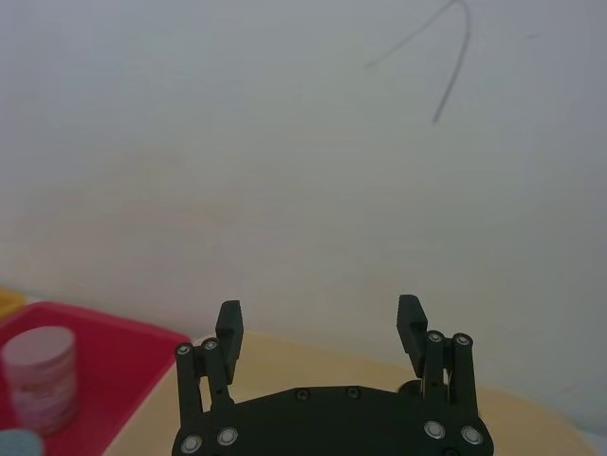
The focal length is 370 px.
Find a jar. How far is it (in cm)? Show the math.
Position in the image: (38, 391)
Endpoints: (37, 327), (45, 434)
Apparent size = √((45 − 37)² + (434 − 327)²) = 107 px
True size ≈ 9.1 cm
Depth = focal length × true size ÷ apparent size = 370 × 9.1 ÷ 107 = 31.5 cm
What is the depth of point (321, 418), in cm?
10.3
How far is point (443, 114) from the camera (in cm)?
34.6
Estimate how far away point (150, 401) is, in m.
0.284
